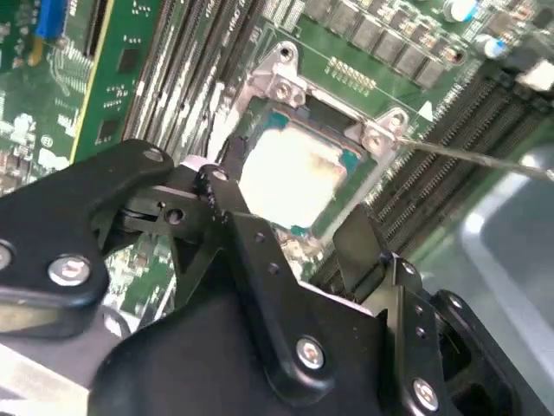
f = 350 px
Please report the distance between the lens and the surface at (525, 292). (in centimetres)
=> Approximately 13.5 cm
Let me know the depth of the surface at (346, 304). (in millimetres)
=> Approximately 91 mm
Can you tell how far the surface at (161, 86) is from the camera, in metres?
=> Approximately 0.145 m
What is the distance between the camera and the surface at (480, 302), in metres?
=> Approximately 0.150 m
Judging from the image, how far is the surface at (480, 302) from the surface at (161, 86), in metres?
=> Approximately 0.167 m
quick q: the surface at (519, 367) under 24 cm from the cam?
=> Yes
